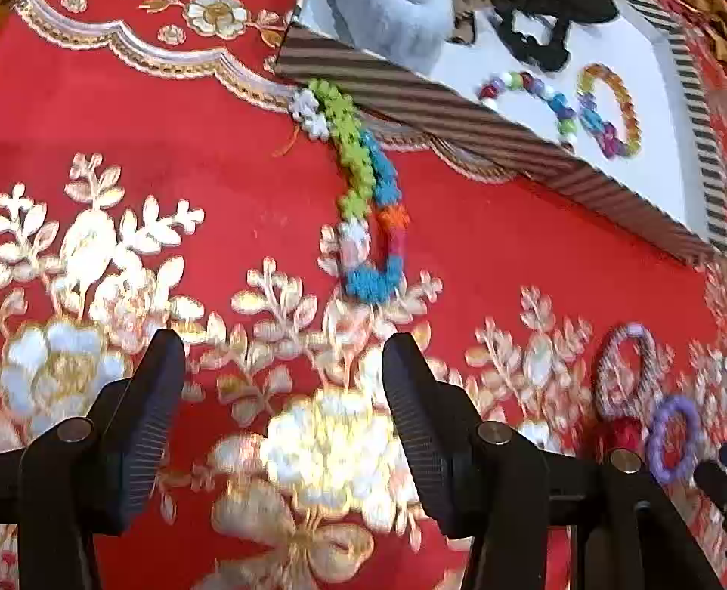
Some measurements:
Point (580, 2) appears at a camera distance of 0.260 m.
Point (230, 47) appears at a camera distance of 0.179 m.
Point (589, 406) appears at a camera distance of 0.234 m.
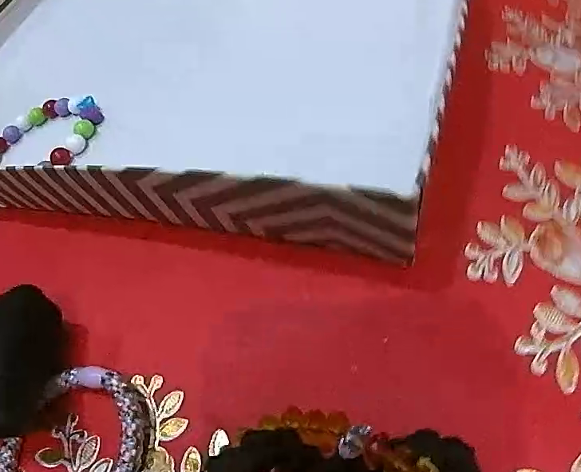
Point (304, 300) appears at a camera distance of 0.154 m.
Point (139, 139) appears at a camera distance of 0.209 m.
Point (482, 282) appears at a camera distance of 0.146 m.
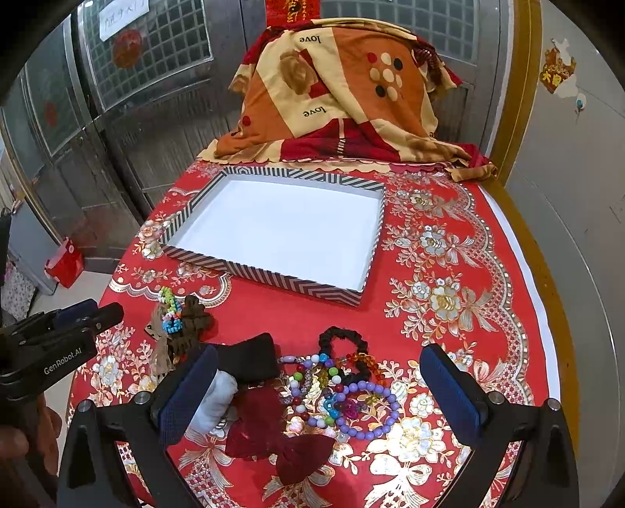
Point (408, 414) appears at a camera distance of 0.213 m.
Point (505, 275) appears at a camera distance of 0.302 m.
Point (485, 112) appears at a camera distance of 0.513 m.
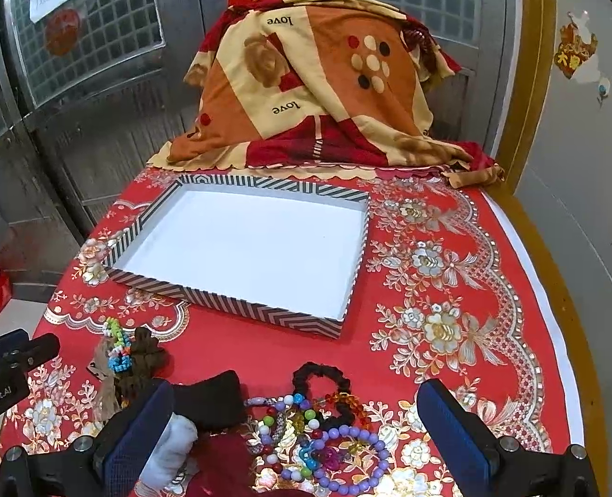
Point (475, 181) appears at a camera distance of 0.500 m.
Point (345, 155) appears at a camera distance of 0.553 m.
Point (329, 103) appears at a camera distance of 0.552 m.
